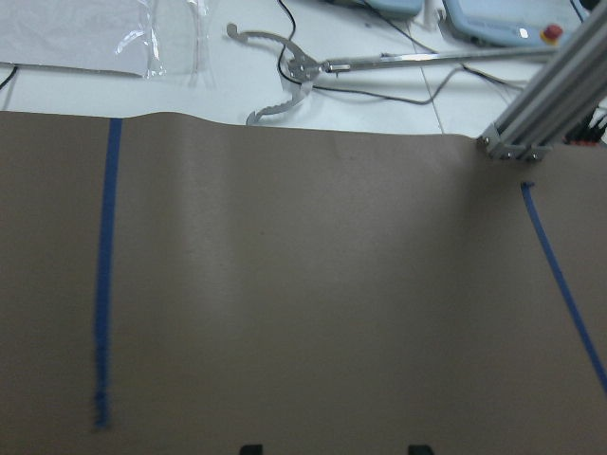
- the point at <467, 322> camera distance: 15 inches
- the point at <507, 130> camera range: 17 inches
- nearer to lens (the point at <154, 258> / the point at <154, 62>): the point at <154, 258>
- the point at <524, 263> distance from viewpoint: 16 inches
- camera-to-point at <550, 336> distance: 15 inches
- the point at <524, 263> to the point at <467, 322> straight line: 4 inches
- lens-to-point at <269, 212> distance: 15 inches
